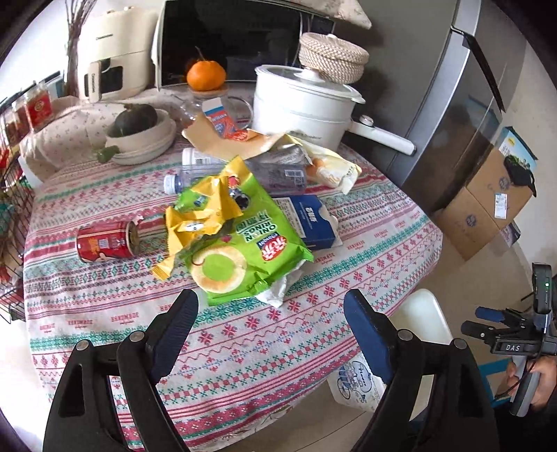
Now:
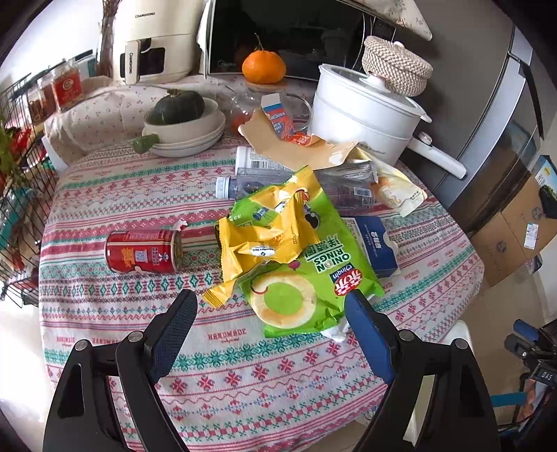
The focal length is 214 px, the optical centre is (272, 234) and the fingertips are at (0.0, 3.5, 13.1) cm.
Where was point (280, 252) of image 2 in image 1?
[207, 224]
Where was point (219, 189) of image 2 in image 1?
[167, 185]
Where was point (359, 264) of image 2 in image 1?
[284, 231]
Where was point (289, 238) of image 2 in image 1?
[214, 213]
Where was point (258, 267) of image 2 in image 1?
[194, 242]
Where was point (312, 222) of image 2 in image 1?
[242, 202]
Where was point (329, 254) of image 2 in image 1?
[257, 226]
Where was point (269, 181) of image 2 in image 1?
[209, 174]
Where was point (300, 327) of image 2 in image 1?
[234, 291]
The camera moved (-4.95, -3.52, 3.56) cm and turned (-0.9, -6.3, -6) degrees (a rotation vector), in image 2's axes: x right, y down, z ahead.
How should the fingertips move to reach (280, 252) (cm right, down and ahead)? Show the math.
Same point in image 1: (207, 224)
Lens distortion: small
Corrected for the turn = (207, 224) rotated by (0.9, 6.3, 6) degrees = (233, 216)
Disparity in x = 233 − 280 = -47 px
Pixels from centre = 233 − 272 = -39 px
Depth = (focal length × move right − pixels from centre × move ahead) ÷ disparity = (214 × (-4.95) − (-39) × 3.56) ÷ (-47) = (-1059.3 − (-138.84)) ÷ (-47) = -920.46 ÷ (-47) = 19.6 cm
Right of the camera = (x − centre x) × depth ÷ focal length = (280 − 272) × 19.6 ÷ 214 = 0.7 cm
Down from the camera = (y − centre y) × depth ÷ focal length = (252 − 234) × 19.6 ÷ 214 = 1.6 cm
From the fingertips = (right, down, depth) − fingertips = (0.7, 1.6, 19.6) − (0.0, 3.5, 13.1) = (0.7, -1.9, 6.5) cm
Is that point where the fingertips would close? no
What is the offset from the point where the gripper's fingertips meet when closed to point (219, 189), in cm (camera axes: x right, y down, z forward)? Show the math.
Same point in image 1: (167, 185)
Lens distortion: too large to triangulate
Estimated depth ≈ 27.1 cm
Right of the camera ≈ -6.9 cm
Down from the camera ≈ -5.9 cm
From the fingertips = (right, down, depth) − fingertips = (-6.9, -5.9, 27.1) − (0.0, 3.5, 13.1) = (-6.9, -9.4, 14.0) cm
Is that point where the fingertips would close? no
